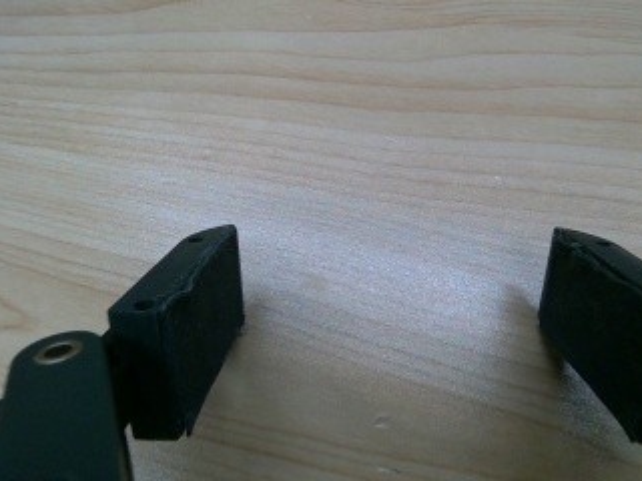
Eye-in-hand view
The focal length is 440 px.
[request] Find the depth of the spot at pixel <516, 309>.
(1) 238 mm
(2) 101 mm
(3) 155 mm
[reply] (2) 101 mm
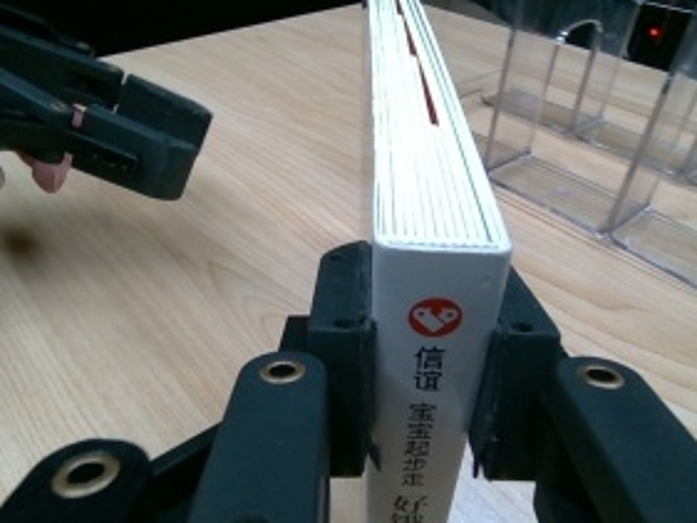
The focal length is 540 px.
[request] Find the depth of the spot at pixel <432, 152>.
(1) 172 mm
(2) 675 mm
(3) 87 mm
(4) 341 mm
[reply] (3) 87 mm
